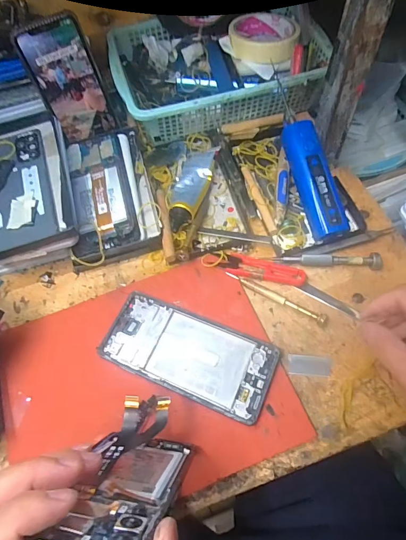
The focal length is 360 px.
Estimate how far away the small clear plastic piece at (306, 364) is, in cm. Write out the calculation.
Edge pixels: (286, 364), (331, 367)
Real size across the view ≈ 4.2 cm
Size in the image = √((331 − 286)² + (367 − 364)²) = 45 px
Depth = focal length × real size ÷ size in the image = 360 × 4.2 ÷ 45 = 33.6 cm
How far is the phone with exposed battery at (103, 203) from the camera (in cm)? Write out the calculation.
Edge pixels: (99, 136), (108, 249)
Real size across the view ≈ 13.2 cm
Size in the image = √((108 − 99)² + (249 − 136)²) = 113 px
Depth = focal length × real size ÷ size in the image = 360 × 13.2 ÷ 113 = 42.1 cm
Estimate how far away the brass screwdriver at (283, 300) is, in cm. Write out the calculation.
Edge pixels: (226, 274), (327, 322)
Real size across the view ≈ 11.4 cm
Size in the image = √((327 − 226)² + (322 − 274)²) = 112 px
Depth = focal length × real size ÷ size in the image = 360 × 11.4 ÷ 112 = 36.6 cm
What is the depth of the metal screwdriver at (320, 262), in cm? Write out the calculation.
Edge pixels: (272, 260), (382, 260)
Real size across the view ≈ 11.5 cm
Size in the image = 382 − 272 = 110 px
Depth = focal length × real size ÷ size in the image = 360 × 11.5 ÷ 110 = 37.6 cm
